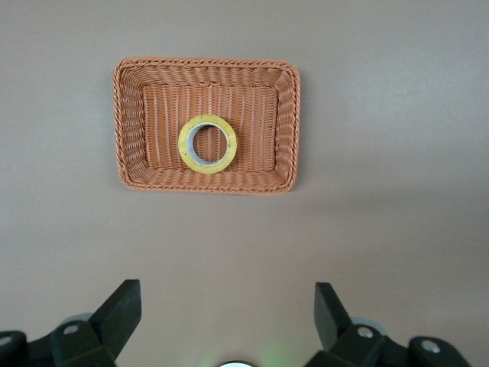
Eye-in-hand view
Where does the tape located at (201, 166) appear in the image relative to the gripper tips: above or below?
The tape located at (201, 166) appears above the gripper tips in the image.
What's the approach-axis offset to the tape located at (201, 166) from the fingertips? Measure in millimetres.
414 mm from the fingertips.
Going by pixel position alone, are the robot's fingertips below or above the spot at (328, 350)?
In the 2D image, the robot's fingertips are above the spot at (328, 350).
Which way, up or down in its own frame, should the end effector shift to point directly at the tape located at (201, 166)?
Go up.
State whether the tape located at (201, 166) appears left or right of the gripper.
For the tape located at (201, 166), it's left.
